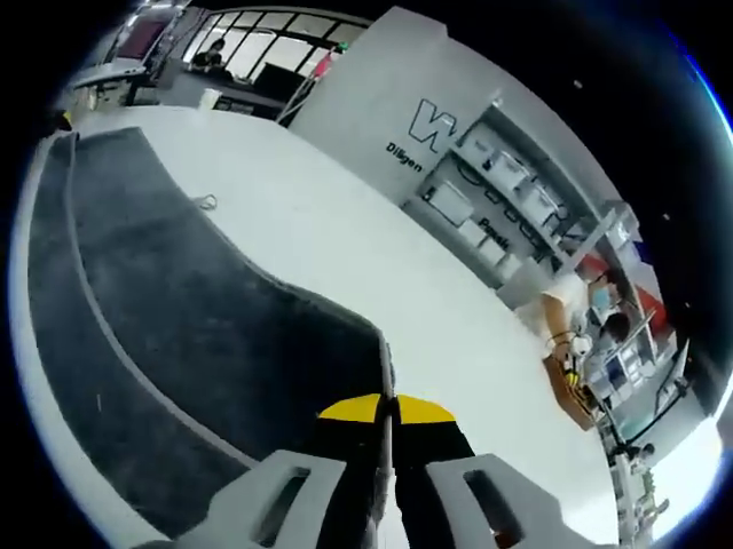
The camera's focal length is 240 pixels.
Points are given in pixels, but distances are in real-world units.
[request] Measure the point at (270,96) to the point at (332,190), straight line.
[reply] About 240.3cm.
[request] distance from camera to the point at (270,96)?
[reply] Maybe 182.6cm.
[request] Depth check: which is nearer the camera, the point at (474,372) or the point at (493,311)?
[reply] The point at (474,372) sits closer.
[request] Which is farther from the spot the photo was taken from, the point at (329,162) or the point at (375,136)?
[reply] The point at (375,136) lies farther out.
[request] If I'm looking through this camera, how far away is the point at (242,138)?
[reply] 50.3cm from the camera.
